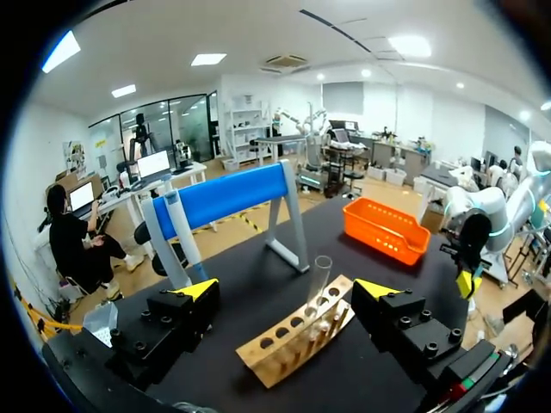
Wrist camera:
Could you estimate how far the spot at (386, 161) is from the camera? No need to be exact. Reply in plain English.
Roughly 333 centimeters.

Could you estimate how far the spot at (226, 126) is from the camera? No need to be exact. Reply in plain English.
Roughly 415 centimeters.

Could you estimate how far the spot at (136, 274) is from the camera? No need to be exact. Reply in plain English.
Roughly 134 centimeters.

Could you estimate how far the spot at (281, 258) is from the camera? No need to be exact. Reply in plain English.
Roughly 51 centimeters.

